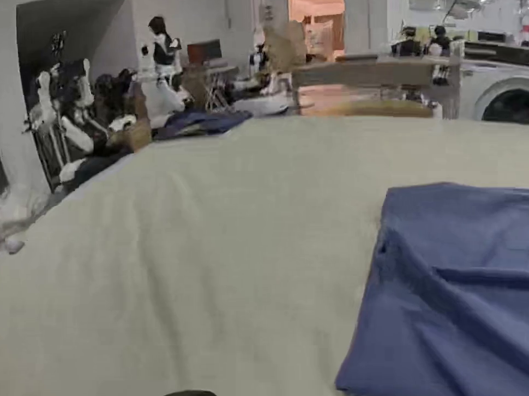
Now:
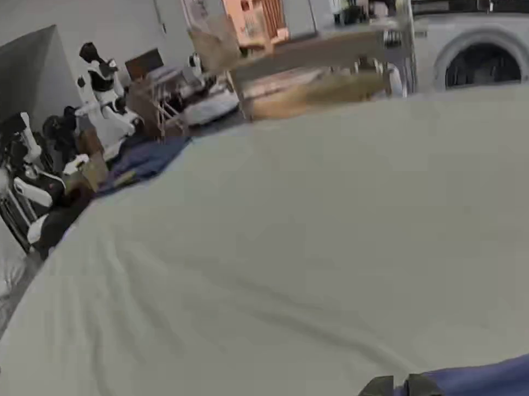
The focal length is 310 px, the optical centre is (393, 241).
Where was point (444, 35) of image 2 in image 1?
[487, 78]
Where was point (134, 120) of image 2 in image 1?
[186, 99]
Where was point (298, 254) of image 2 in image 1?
[343, 195]
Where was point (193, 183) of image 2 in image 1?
[254, 144]
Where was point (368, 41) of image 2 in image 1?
[419, 72]
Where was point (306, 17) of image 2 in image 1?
[364, 43]
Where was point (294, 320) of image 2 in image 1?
[334, 229]
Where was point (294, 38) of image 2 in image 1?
[353, 56]
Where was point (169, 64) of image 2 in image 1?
[227, 58]
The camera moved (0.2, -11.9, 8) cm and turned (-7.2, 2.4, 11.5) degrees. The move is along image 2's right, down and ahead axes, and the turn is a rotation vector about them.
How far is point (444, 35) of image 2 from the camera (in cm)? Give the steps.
Same point in image 1: (487, 78)
Lens distortion: too large to triangulate
Depth ≈ 102.8 cm
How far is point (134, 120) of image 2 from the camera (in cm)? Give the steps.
Same point in image 1: (186, 99)
Lens distortion: too large to triangulate
Depth ≈ 239.9 cm
